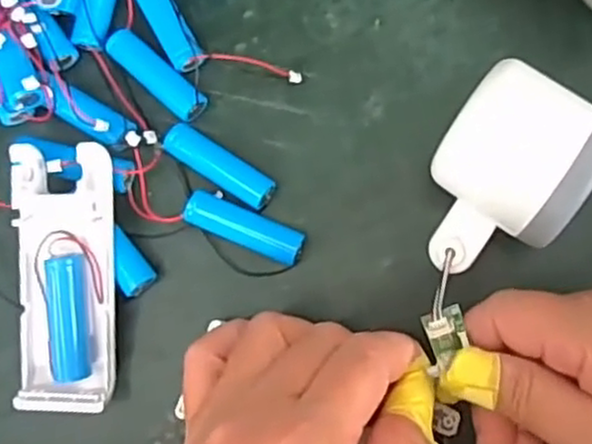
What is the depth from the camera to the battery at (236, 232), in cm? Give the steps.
Edge pixels: (186, 202), (301, 253)
Physical span across the view ≈ 5.3 cm
Span in pixels = √((301 − 186)² + (253 − 202)²) = 126 px
Focal length ≈ 690 px
Depth = focal length × physical span ÷ span in pixels = 690 × 5.3 ÷ 126 = 29.0 cm
